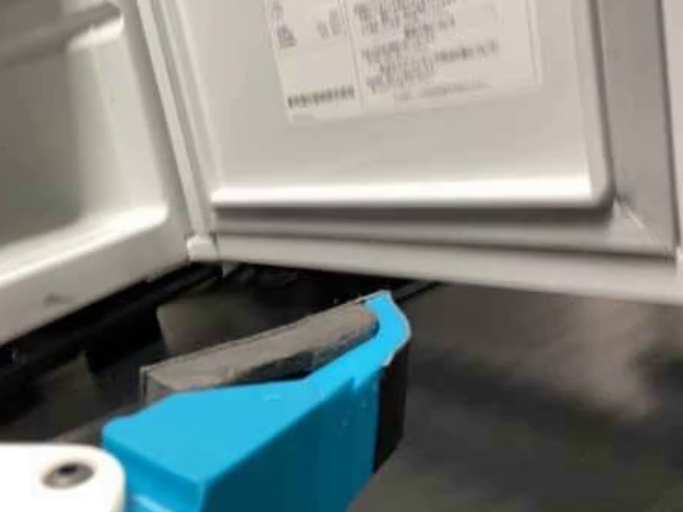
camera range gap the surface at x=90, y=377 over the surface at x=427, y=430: 11.3 cm.
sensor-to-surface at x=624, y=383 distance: 28.5 cm.
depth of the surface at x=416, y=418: 28.6 cm.
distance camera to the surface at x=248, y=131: 39.1 cm.
